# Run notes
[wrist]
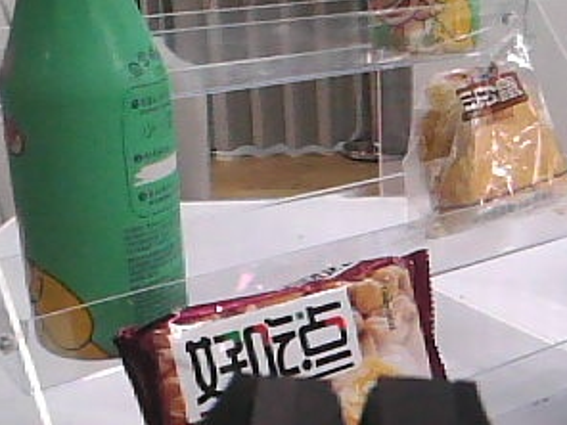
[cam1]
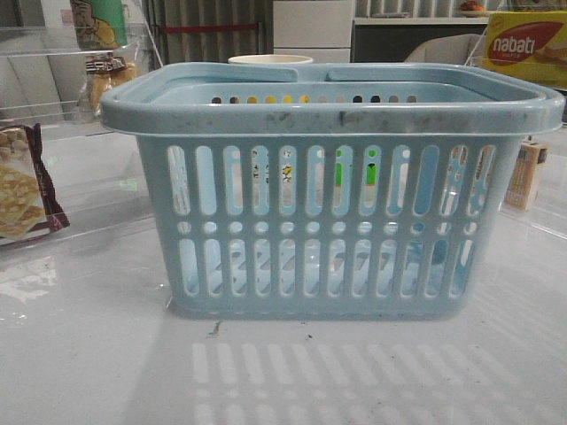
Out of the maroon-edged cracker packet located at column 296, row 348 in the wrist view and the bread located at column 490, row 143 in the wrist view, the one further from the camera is the bread.
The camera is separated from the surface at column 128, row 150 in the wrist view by 37.1 centimetres.
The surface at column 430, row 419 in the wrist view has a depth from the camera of 10.2 centimetres.
